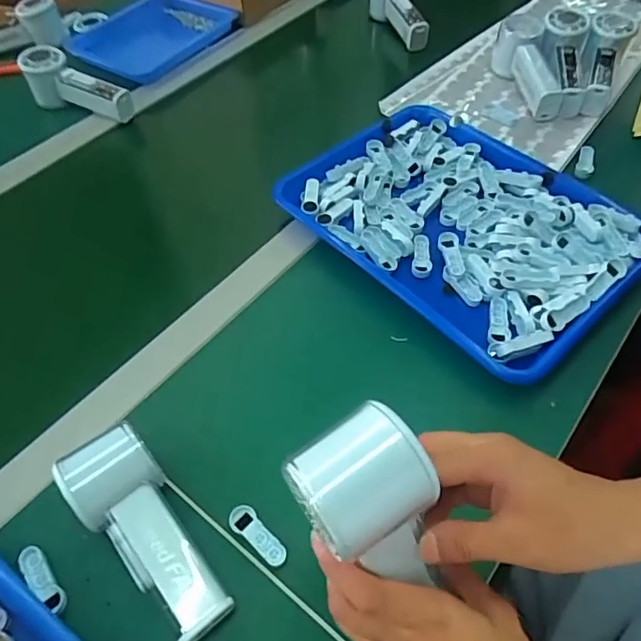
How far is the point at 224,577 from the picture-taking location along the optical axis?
1.218ft

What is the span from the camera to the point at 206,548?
0.382 meters

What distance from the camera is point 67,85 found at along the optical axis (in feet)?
2.168

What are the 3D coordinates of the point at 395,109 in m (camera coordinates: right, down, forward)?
(0.099, -0.276, 0.703)

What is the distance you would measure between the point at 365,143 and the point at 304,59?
0.440 m

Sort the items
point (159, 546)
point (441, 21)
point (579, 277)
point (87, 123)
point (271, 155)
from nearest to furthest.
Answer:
point (159, 546) → point (579, 277) → point (87, 123) → point (271, 155) → point (441, 21)

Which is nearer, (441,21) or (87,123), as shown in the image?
(87,123)

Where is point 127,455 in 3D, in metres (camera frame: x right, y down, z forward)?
(-0.134, 0.094, 0.372)

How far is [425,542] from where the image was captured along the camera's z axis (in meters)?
0.283

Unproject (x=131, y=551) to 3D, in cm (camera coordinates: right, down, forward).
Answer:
(-12.5, 15.2, 35.2)

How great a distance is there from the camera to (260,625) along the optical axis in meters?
0.359

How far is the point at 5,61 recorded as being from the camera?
0.733m

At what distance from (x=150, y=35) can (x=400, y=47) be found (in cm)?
38.4

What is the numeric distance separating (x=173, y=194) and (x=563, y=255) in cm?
70.7

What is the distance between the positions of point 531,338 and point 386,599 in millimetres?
274

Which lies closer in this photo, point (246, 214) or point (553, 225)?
point (553, 225)

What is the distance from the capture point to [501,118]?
0.676 metres

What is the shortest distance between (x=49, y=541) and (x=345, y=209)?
15.87 inches

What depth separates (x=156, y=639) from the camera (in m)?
0.351

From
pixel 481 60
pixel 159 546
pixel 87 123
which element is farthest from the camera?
pixel 481 60

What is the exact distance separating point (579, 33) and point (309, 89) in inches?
19.47

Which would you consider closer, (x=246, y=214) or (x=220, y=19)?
(x=220, y=19)

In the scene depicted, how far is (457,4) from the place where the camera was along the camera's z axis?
1.399m
